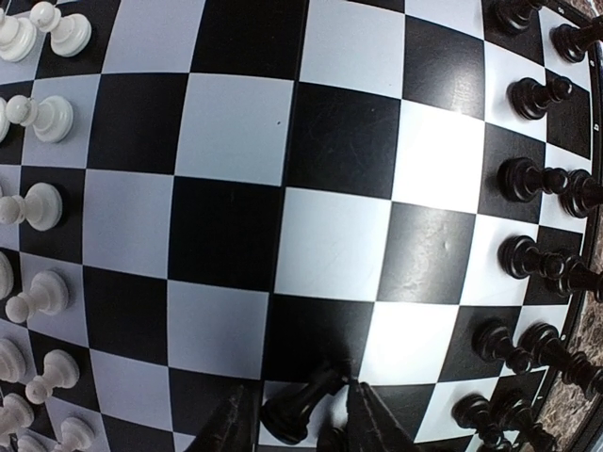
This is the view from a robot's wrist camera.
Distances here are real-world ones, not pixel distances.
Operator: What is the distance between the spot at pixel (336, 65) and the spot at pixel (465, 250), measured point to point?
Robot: 72 mm
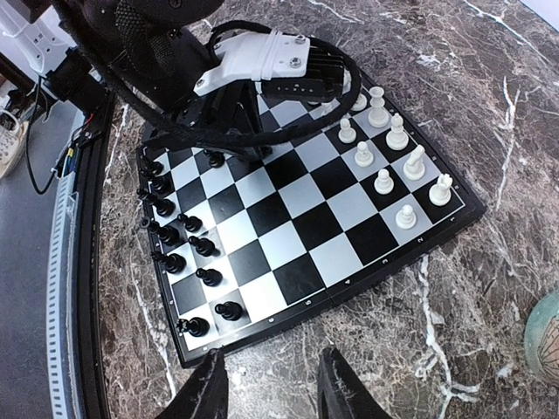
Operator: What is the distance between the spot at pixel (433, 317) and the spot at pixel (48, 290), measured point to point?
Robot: 479 mm
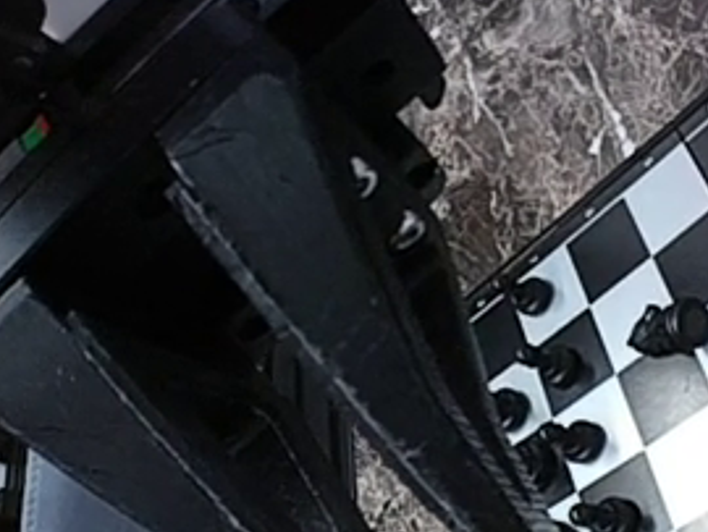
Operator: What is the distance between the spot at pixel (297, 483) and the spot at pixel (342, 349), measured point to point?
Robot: 42 mm
